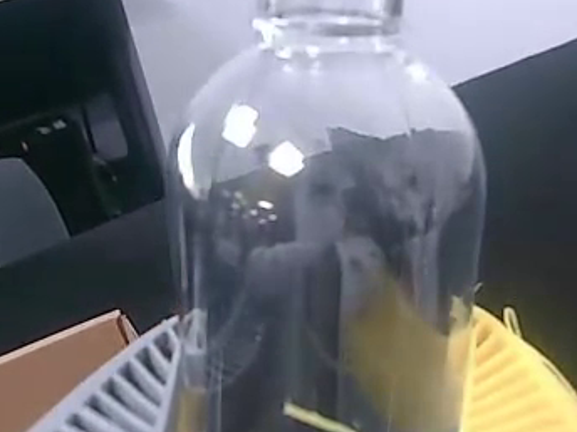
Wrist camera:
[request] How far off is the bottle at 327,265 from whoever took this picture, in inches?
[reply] 3.6 inches
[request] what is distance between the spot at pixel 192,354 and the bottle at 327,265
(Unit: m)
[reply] 0.025 metres
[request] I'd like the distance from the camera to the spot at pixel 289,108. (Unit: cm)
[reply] 9.3 centimetres
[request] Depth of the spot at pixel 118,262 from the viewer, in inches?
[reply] 18.9 inches
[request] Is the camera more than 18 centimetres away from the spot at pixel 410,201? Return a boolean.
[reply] False
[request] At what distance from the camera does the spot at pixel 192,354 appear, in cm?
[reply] 10.4 centimetres
